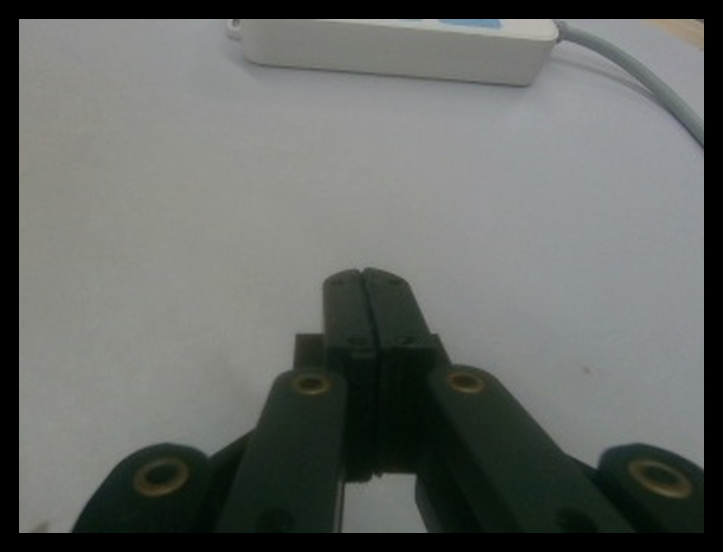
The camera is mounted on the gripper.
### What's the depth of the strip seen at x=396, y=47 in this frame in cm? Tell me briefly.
Approximately 24.2 cm.

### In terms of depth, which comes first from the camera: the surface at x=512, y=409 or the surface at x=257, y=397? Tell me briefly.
Looks like the surface at x=512, y=409.

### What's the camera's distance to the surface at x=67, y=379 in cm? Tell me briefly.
That's 14.1 cm.

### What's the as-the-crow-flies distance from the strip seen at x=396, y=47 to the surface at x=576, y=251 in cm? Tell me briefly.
13.4 cm

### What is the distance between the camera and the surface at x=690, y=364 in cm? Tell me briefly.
The depth is 19.0 cm.

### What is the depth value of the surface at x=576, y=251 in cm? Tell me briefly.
I'd estimate 21.1 cm.

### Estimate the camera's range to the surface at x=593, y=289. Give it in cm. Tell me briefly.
Somewhere near 20.2 cm.

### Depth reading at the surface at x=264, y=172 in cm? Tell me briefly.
Estimated at 20.4 cm.

